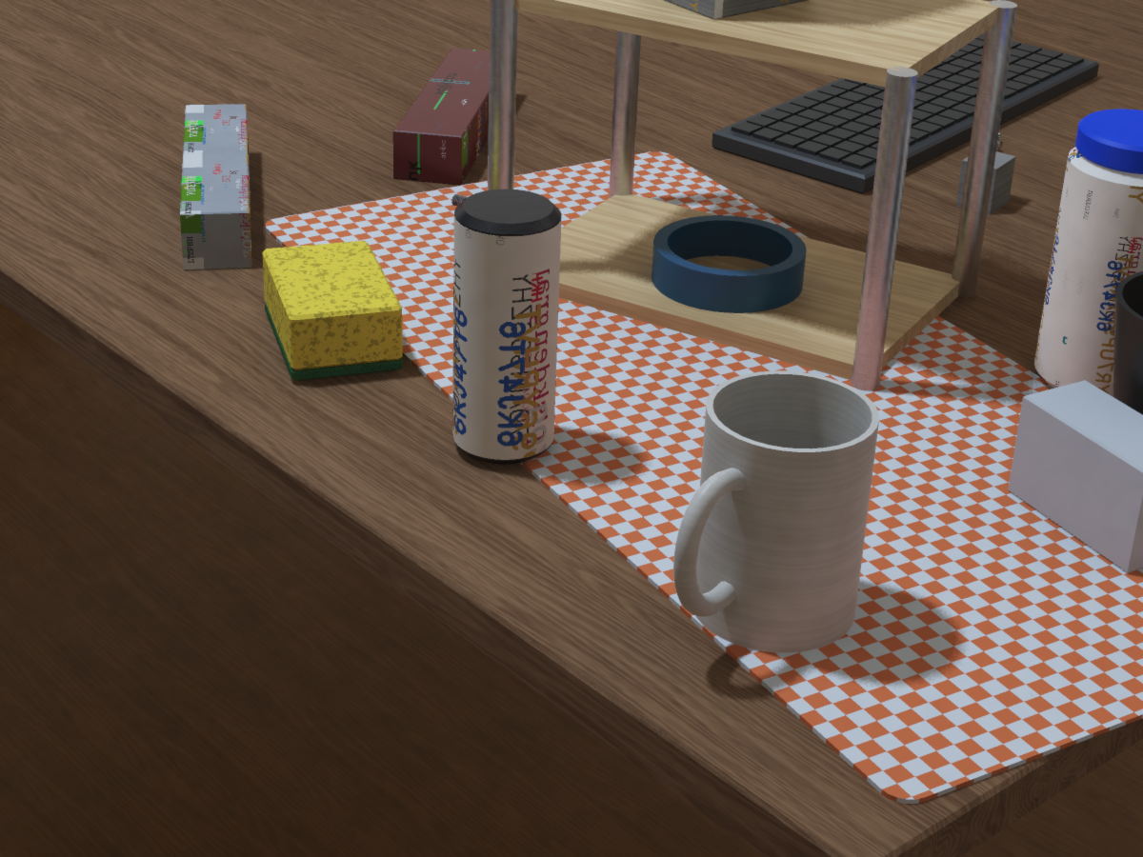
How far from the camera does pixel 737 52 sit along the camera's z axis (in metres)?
1.075

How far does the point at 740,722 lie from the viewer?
840 millimetres

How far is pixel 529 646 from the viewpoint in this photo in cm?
89.0

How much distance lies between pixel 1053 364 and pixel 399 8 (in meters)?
0.818

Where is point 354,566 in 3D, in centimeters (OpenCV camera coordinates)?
(-26.3, 16.7, 240.6)

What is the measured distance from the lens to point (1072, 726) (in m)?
0.842

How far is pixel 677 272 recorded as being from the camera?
1173mm

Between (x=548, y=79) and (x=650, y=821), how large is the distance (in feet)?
2.654

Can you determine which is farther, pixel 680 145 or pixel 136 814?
pixel 136 814

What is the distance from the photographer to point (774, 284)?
116.9cm

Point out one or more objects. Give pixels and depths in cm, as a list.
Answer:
- keyboard (851,114): 147.2 cm
- sponge (331,310): 108.5 cm

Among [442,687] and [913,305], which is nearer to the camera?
[913,305]

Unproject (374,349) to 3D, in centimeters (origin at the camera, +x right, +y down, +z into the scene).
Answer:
(-10.9, -4.4, 110.1)

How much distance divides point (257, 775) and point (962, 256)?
1.109 meters

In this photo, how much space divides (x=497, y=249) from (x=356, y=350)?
16.6 centimetres

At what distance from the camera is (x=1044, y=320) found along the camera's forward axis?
1112 mm

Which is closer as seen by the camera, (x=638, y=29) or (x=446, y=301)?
(x=638, y=29)

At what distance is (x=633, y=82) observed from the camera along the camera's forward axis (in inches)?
50.85
